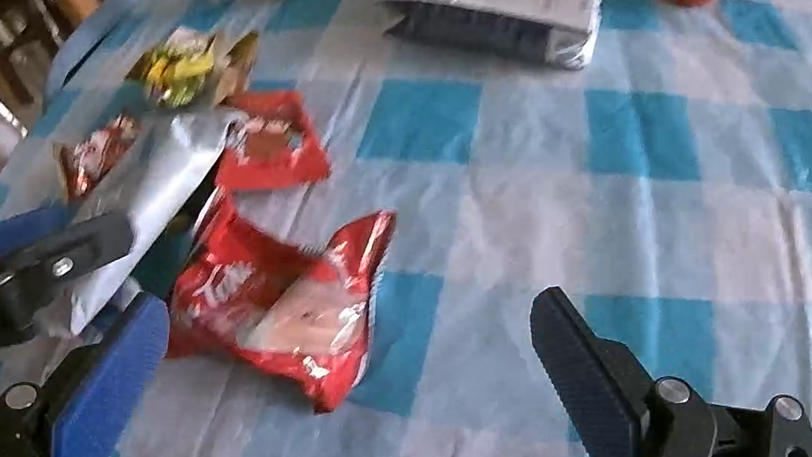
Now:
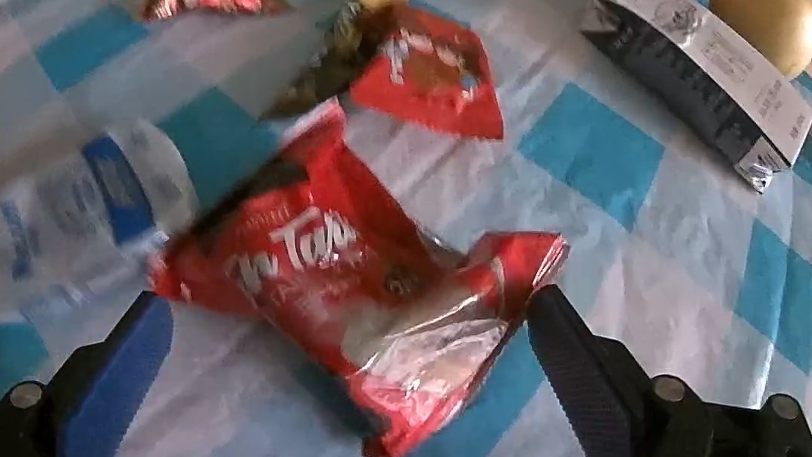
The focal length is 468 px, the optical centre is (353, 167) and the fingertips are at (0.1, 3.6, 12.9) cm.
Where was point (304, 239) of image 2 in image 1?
[218, 286]
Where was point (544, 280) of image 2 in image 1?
[380, 250]
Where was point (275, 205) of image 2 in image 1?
[195, 274]
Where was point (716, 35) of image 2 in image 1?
out of view
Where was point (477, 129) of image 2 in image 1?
[310, 174]
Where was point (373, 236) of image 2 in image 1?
[267, 265]
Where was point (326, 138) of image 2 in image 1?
[219, 217]
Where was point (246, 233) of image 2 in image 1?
[180, 297]
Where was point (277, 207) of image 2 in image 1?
[197, 274]
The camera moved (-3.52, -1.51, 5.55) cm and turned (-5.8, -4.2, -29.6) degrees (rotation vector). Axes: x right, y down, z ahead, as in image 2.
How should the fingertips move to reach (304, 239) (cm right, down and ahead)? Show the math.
Same point in image 1: (218, 286)
Lens distortion: too large to triangulate
Estimated depth ≈ 11.4 cm
Right of the camera = (x − centre x) × depth / focal length = (304 − 353) × 11.4 / 468 = -1.2 cm
Down from the camera = (y − centre y) × depth / focal length = (239 − 167) × 11.4 / 468 = 1.8 cm
From the fingertips = (right, down, depth) − fingertips = (-1.2, 1.8, 11.4) − (0.1, 3.6, 12.9) = (-1.3, -1.8, -1.5) cm
Between the fingers? no
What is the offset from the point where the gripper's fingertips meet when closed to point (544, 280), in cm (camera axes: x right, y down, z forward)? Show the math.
Same point in image 1: (380, 250)
Lens distortion: too large to triangulate
Estimated depth ≈ 11.1 cm
Right of the camera ≈ 4.9 cm
Down from the camera ≈ 2.9 cm
From the fingertips = (right, down, depth) − fingertips = (4.9, 2.9, 11.1) − (0.1, 3.6, 12.9) = (4.8, -0.7, -1.8) cm
Between the fingers? maybe
